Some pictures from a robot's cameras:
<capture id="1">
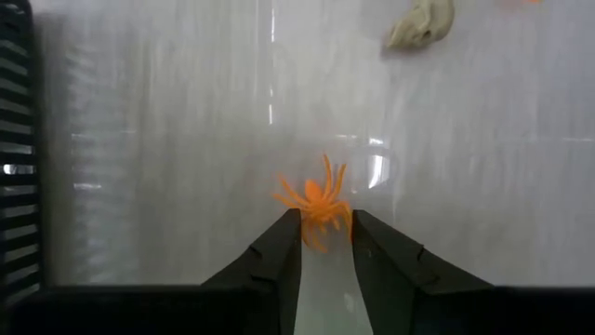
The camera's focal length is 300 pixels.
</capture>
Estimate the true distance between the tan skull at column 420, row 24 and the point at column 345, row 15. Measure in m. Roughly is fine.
0.03 meters
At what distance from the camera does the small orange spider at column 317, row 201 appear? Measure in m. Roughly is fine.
0.11 meters
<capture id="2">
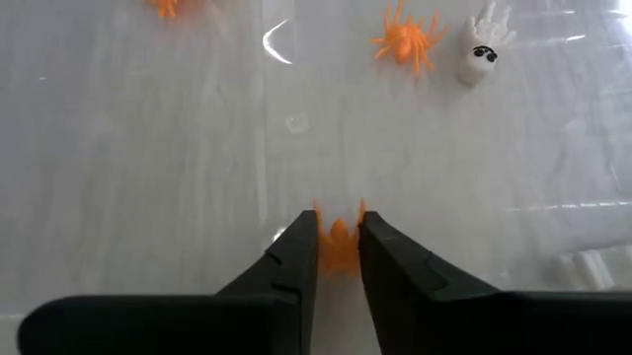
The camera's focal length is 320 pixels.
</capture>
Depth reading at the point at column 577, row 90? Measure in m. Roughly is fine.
0.13 meters
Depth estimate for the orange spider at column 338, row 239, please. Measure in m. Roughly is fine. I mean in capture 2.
0.11 meters
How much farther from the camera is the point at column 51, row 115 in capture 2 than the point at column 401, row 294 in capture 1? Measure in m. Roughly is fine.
0.06 meters
